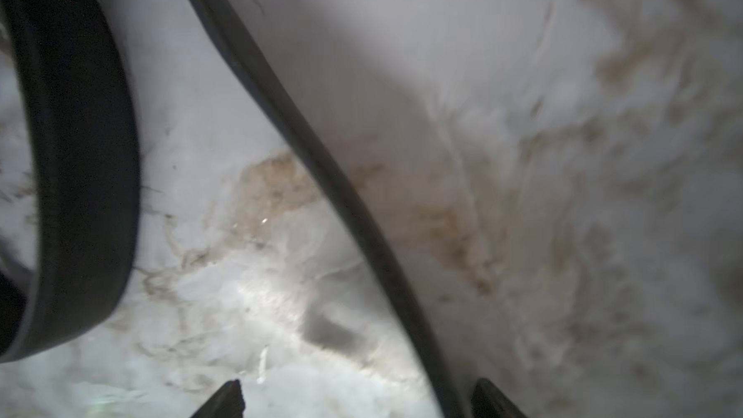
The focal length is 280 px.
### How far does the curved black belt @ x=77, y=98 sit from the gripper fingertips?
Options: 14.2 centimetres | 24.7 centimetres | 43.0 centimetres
14.2 centimetres

